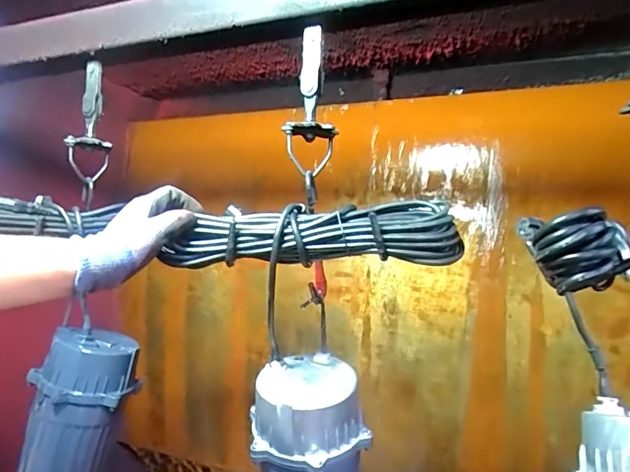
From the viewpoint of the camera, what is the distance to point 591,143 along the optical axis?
3.974 feet

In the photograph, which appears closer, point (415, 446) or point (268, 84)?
point (415, 446)

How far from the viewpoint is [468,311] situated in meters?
1.250

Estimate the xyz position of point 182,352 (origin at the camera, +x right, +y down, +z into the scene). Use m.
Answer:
(-0.457, 0.401, 1.588)

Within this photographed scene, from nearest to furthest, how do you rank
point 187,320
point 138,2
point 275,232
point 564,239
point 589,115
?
point 564,239, point 275,232, point 138,2, point 589,115, point 187,320

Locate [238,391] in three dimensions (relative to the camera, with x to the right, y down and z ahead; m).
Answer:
(-0.257, 0.527, 1.558)

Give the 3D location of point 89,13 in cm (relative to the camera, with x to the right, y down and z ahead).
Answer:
(-37.0, -36.6, 75.9)

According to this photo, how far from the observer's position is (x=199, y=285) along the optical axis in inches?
60.17

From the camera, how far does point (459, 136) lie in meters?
1.374

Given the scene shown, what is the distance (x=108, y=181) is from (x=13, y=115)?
49.1 cm

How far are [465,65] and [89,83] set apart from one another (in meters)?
1.057

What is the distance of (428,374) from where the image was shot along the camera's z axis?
1.289 metres

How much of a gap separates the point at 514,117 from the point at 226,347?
1.127 m

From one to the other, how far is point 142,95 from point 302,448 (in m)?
1.579

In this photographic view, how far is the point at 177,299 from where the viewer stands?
5.123ft

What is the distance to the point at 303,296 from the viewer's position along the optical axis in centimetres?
137.8

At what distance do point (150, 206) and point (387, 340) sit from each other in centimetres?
94.1

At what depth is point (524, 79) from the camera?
137.9cm

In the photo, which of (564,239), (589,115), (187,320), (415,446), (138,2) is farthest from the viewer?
(187,320)

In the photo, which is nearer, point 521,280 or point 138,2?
point 138,2

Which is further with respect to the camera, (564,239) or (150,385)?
(150,385)

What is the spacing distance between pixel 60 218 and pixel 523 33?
1.103 m

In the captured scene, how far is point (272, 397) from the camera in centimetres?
56.9
